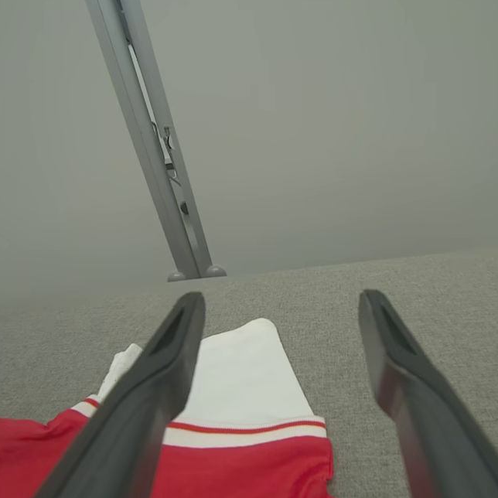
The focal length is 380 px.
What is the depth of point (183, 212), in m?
0.698
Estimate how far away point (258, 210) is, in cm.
67.4
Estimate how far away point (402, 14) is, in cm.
51.3
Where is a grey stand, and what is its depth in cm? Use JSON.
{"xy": [117, 19], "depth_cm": 55.5}
